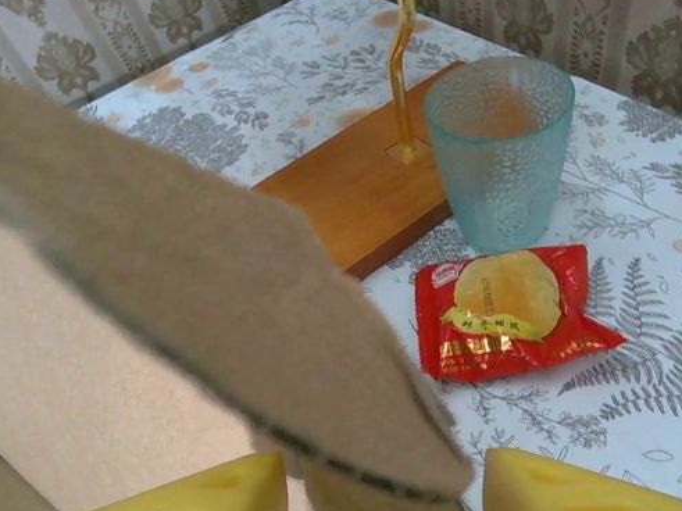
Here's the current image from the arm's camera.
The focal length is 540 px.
Camera distance of the surface at (602, 349)?
Answer: 9.8 inches
Camera distance of the red snack packet at (516, 310)?
Answer: 11.0 inches
Camera distance of the teal cup at (500, 147)?
Answer: 10.0 inches
Camera distance of the surface at (581, 154)?
Answer: 14.7 inches
Camera distance of the surface at (445, 245)?
Answer: 13.7 inches
Camera distance of the surface at (25, 57)?
Answer: 24.5 inches
What's the straight distance from the teal cup at (500, 147) over to the surface at (489, 46)?
Answer: 11.3 inches
quick q: the surface at (542, 392) farther from cam than the surface at (657, 61)? Yes or no?
Answer: No
